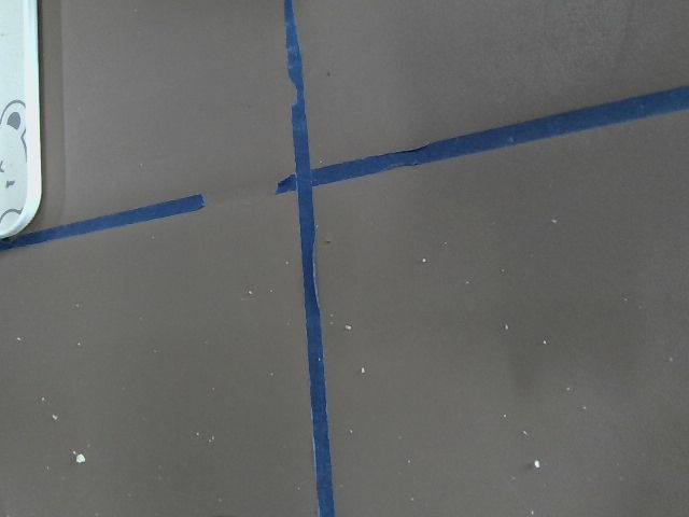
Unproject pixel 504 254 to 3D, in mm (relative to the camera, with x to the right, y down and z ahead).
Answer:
(76, -1, 237)

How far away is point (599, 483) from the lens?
0.706ft

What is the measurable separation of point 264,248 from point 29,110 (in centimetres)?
23.6

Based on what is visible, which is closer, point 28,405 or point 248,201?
point 248,201

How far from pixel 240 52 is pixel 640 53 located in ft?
0.718

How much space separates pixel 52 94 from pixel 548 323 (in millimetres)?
386

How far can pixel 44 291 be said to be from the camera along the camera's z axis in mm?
372

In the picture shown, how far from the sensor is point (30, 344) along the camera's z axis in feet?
1.230

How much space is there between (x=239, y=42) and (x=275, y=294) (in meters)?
0.159

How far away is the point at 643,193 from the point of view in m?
0.215

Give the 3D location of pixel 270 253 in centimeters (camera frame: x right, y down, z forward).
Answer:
(-4.4, -0.2, 29.1)

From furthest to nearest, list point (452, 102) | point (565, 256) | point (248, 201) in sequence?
point (248, 201) → point (452, 102) → point (565, 256)

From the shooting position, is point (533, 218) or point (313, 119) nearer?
point (533, 218)

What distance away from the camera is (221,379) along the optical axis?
30.1 cm

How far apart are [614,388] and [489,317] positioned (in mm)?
60

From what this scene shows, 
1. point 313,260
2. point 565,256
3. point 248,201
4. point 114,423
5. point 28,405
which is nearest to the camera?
point 565,256

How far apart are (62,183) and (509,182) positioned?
318 millimetres

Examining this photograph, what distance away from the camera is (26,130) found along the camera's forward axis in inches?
14.93

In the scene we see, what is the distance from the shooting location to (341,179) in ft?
0.904

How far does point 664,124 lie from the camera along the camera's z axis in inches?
8.40

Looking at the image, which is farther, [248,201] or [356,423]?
[248,201]

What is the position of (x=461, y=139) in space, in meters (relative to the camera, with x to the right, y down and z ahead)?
(0.058, -0.059, 0.249)

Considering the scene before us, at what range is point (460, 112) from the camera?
25.1 centimetres
